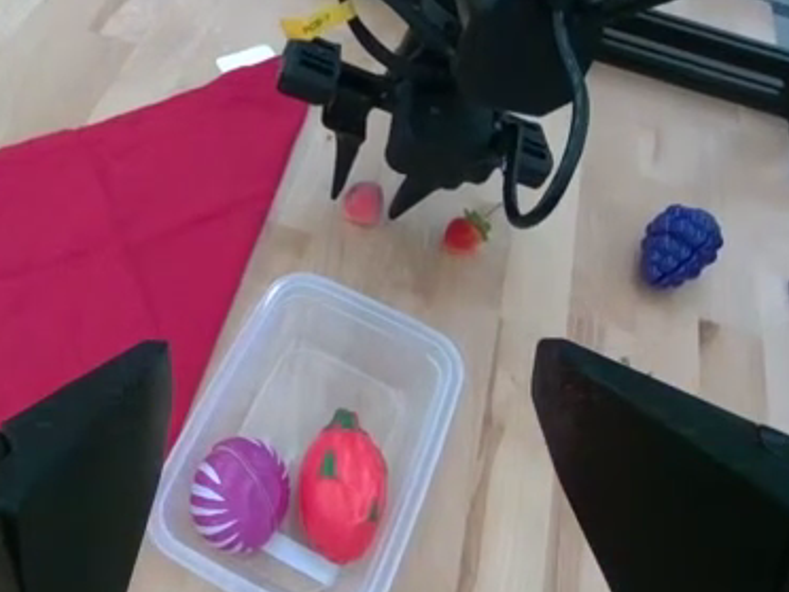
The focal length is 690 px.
Input: Which statement about distance from the camera is false: the purple-and-white striped ball is nearer or the strawberry at column 363, row 200 is nearer?
Output: the strawberry is nearer
Input: Viewing this photo upside down, on which side of the purple-and-white striped ball does the strawberry at column 363, row 200 appear: left or right?
Output: left
Input: If I tell someone to run a cable straight from the camera to one object, which needs more cable, the purple-and-white striped ball or the strawberry at column 363, row 200?
Output: the strawberry
Input: Scanning the photo from the right edge inward, does the strawberry at column 363, row 200 show up earlier than the purple-and-white striped ball?
Output: yes
Input: A caption banner slides in from one edge of the photo. From which edge, top or bottom, must it come to cover the strawberry at column 363, row 200 before the large red fruit at column 344, row 474?
Output: top
Input: Which of the strawberry at column 363, row 200 or the purple-and-white striped ball has the larger y coordinate if y increases upward in the image?
Output: the strawberry
